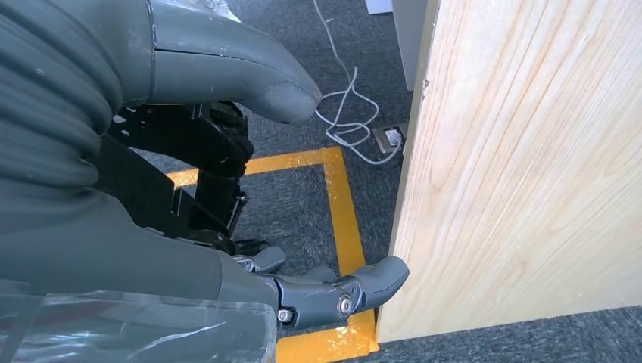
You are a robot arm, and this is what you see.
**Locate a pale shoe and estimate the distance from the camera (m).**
I can't see the pale shoe here.

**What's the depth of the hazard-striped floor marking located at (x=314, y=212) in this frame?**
I can't see the hazard-striped floor marking here.

